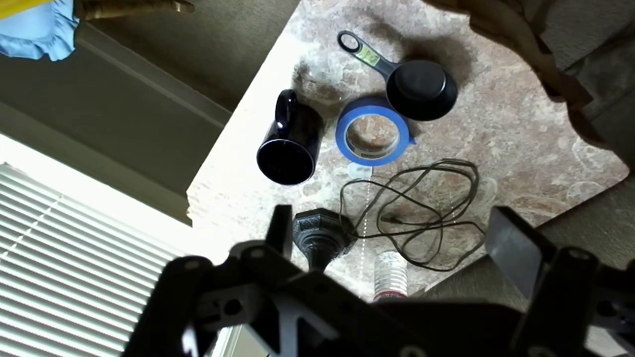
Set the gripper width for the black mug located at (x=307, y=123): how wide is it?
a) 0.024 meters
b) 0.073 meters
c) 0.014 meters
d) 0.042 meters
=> b
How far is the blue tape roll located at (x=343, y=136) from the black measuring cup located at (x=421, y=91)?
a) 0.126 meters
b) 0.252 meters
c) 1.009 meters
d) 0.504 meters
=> a
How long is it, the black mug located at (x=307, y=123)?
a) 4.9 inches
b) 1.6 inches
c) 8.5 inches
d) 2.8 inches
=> a
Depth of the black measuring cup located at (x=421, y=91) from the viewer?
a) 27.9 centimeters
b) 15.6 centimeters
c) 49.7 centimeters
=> c
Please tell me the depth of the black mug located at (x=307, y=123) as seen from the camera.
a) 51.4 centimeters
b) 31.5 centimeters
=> a
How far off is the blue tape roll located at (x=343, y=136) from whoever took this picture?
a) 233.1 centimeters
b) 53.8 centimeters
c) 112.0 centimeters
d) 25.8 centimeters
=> b
